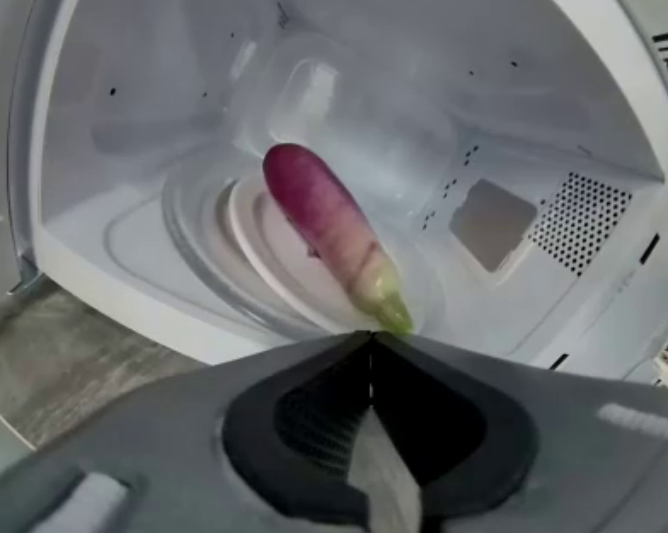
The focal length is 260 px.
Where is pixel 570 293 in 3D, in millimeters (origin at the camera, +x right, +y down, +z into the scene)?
(148, 25, 127)

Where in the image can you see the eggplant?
(324,223)

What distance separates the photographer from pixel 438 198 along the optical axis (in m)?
0.318

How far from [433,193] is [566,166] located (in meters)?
0.197

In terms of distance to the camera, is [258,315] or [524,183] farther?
[524,183]

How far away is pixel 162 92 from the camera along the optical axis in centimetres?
15.4

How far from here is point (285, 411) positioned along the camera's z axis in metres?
0.071

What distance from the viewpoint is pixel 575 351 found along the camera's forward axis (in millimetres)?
135

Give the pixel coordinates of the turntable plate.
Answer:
(247, 254)

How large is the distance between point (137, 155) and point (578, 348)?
1.103ft

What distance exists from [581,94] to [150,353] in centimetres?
27.6

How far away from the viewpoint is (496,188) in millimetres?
220

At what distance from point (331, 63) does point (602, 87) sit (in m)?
0.299

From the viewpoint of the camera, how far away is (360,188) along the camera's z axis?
1.169 ft

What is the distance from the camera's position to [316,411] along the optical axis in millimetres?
84

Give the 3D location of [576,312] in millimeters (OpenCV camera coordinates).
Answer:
(146, 37, 120)

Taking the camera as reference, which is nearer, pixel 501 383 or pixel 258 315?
pixel 501 383

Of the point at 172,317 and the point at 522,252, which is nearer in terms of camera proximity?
the point at 172,317

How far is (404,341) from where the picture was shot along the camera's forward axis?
0.101 meters
